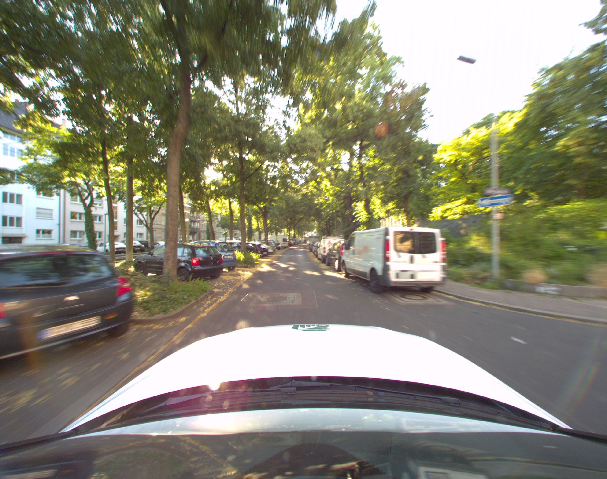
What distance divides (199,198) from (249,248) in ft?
16.9

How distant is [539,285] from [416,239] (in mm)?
3517

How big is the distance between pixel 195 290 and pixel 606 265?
35.5ft

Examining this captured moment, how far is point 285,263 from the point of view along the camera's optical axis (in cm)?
1685

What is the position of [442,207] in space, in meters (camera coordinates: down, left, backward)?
(-4.10, -18.28, -30.95)

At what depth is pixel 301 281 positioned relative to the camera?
9.07 m

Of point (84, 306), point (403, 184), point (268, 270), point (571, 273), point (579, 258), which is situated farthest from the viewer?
point (403, 184)

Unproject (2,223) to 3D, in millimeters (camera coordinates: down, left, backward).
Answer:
(-1702, 35279, -26222)

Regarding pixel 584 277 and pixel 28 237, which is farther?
pixel 28 237

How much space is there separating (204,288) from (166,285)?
0.97 m

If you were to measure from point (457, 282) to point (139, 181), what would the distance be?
36.4 feet

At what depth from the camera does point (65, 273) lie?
3755mm

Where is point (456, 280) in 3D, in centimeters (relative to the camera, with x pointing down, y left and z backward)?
(151, -542, -827)

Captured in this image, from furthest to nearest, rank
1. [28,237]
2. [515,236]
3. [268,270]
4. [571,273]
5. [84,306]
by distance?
[28,237]
[268,270]
[515,236]
[571,273]
[84,306]

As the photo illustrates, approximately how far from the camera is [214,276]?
8.90m

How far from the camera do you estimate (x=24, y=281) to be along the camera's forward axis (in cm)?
271

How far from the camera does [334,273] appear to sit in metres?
11.0

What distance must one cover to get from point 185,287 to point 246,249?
9.20 metres

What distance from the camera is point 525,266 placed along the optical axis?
7.01 metres

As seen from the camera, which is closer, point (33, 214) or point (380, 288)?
point (380, 288)

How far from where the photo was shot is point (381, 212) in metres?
51.6

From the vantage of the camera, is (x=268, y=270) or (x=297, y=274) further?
(x=268, y=270)

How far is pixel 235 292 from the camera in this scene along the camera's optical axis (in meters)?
7.36
